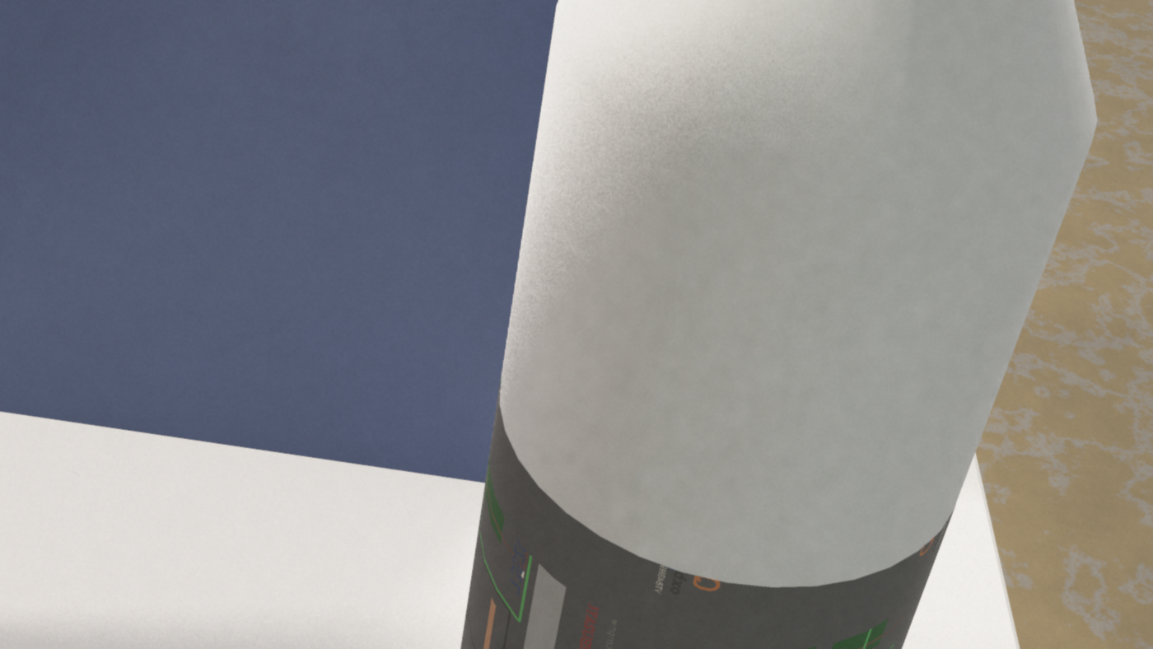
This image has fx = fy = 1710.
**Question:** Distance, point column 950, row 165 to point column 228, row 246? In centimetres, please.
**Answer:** roughly 28.1 centimetres

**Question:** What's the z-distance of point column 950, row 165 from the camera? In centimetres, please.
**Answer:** roughly 24.1 centimetres

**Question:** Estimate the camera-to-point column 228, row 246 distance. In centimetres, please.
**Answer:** roughly 47.8 centimetres

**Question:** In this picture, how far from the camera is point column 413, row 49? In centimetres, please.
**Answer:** roughly 43.8 centimetres

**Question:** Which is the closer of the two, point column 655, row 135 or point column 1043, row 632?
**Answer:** point column 655, row 135

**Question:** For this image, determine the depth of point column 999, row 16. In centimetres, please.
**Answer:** roughly 24.1 centimetres

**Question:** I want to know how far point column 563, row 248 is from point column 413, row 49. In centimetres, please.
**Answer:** roughly 18.0 centimetres

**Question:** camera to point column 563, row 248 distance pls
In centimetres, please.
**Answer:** roughly 27.2 centimetres

